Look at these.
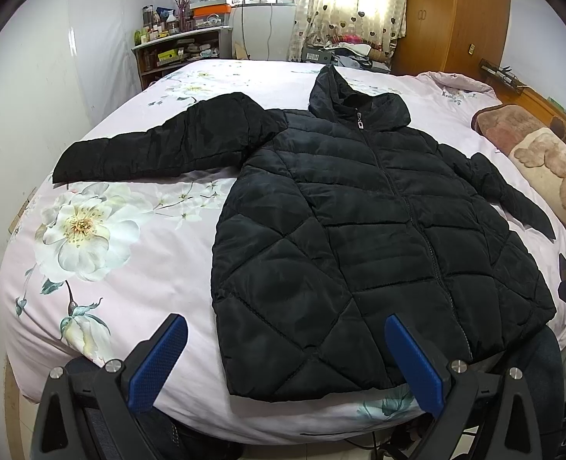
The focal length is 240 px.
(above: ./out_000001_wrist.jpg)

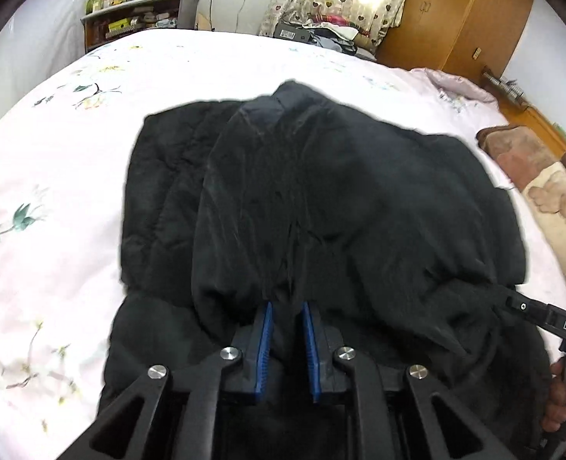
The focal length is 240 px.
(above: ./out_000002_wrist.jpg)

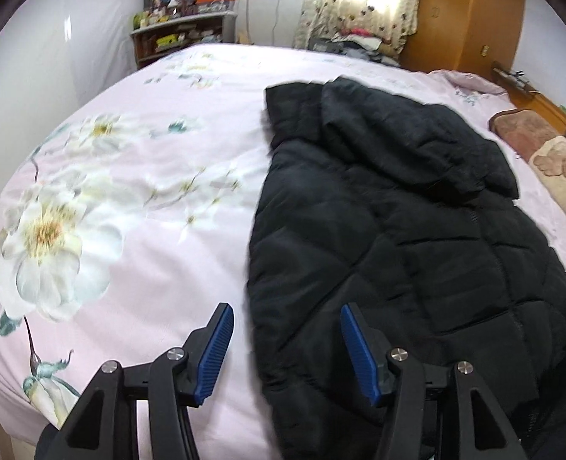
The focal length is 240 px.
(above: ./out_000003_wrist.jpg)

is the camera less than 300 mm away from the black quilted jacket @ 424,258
yes

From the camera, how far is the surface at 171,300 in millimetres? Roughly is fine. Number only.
149

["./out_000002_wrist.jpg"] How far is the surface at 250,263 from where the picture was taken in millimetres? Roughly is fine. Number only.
117

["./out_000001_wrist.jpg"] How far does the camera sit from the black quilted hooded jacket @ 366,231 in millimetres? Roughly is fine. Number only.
260

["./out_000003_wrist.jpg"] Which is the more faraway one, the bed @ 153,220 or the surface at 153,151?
surface at 153,151

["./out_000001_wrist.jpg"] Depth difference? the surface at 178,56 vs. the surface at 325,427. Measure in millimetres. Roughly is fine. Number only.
1107

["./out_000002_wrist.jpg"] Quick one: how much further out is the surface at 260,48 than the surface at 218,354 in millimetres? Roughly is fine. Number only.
494

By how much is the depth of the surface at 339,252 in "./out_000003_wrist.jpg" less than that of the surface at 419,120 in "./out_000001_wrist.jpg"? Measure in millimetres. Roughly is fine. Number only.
404

